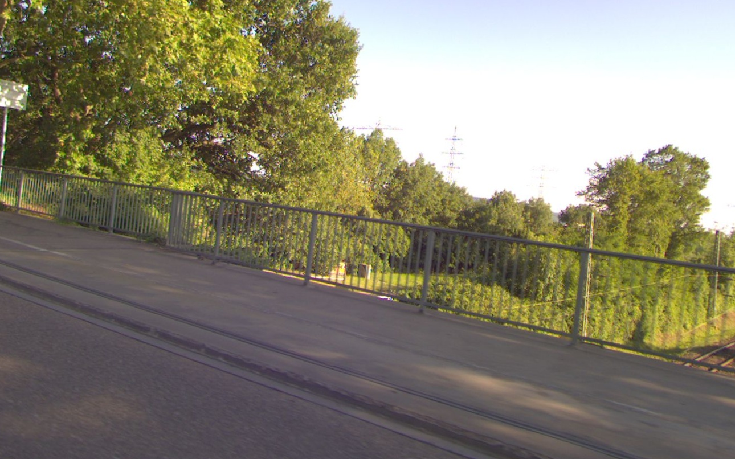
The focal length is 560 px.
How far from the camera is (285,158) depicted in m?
26.3

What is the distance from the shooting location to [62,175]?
55.3 ft

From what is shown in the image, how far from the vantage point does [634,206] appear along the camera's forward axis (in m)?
53.8

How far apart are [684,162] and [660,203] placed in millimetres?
8621

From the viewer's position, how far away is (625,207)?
168 feet

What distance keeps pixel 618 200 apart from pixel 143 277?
51.9 m

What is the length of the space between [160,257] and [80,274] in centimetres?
265

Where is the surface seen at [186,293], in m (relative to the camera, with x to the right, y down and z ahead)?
(-2.46, 0.83, 7.63)

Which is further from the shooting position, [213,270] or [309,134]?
[309,134]

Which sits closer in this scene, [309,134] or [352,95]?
[309,134]

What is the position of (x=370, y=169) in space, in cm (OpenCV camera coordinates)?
(28, -628, 6101)

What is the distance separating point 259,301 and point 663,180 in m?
57.8

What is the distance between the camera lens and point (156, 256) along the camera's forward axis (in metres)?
10.6

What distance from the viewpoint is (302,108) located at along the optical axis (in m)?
23.4

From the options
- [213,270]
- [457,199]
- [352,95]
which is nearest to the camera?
[213,270]

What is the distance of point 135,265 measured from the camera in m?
9.39

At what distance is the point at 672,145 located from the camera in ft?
194

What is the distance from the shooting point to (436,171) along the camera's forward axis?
220 feet

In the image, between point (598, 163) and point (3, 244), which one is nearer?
point (3, 244)

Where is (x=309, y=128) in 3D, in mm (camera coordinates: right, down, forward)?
(-2686, -4531, 26084)

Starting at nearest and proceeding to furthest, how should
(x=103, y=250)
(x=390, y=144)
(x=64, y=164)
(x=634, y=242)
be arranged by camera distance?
1. (x=103, y=250)
2. (x=64, y=164)
3. (x=634, y=242)
4. (x=390, y=144)

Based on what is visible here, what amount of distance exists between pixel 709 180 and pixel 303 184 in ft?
171

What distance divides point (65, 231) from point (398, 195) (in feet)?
164
